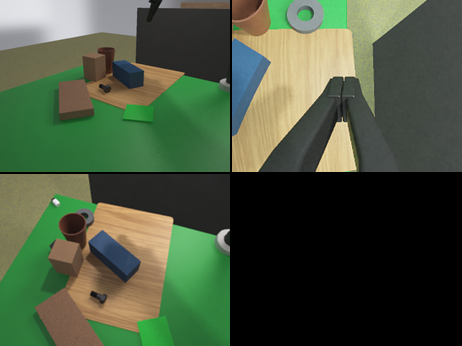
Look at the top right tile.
The straight-line distance between the block at (x=232, y=90) and the cup at (x=245, y=4) is 6 inches.
The straight-line distance between the point at (x=410, y=18) and the point at (x=281, y=38) is 21 inches.
The straight-line distance between the point at (x=345, y=38) and the point at (x=364, y=52) is 31 inches.
The straight-line distance between the point at (x=435, y=20) and the point at (x=266, y=69) is 20 inches.
From the camera's viewpoint, the closer of the point at (x=364, y=52) and the cup at (x=245, y=4) is the cup at (x=245, y=4).
The distance from the camera to the block at (x=232, y=90) is 10 inches.
Looking through the camera, the point at (x=350, y=55) is about 14 inches away.
